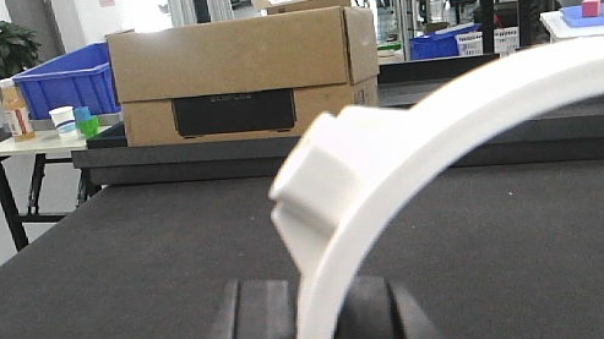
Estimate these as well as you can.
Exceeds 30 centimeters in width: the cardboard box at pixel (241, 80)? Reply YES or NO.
NO
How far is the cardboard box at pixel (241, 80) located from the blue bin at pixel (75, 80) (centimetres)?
Roughly 91.9 centimeters in a straight line.
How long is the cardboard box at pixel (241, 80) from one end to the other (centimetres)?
around 48.4 centimeters
